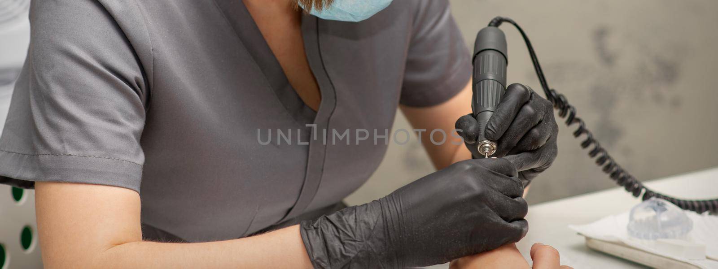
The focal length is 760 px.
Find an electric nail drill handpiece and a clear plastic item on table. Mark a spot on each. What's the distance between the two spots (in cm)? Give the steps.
Electric nail drill handpiece: pixel (488, 82), depth ≈ 73.4 cm
Clear plastic item on table: pixel (658, 220), depth ≈ 81.1 cm
Offset across the image ≈ 24.2 cm
Depth offset = 81.1 - 73.4 = 7.7 cm
Distance = √(offset across the image² + depth offset²) = √(24.2² + 7.7²) = 25.4 cm
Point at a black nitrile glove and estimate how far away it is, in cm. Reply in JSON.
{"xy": [518, 131], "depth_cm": 73.0}
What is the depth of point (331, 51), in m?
0.868
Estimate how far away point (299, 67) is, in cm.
86.7
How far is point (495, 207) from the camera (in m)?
0.684
